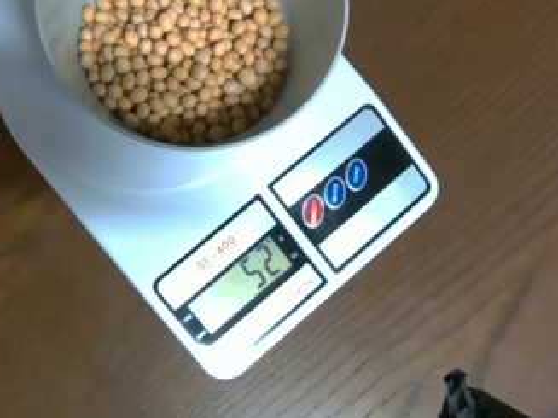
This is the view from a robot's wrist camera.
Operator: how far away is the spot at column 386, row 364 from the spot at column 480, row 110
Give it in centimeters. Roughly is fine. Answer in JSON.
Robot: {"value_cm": 15}
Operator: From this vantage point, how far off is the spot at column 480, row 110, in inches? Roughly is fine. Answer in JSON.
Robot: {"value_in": 13}
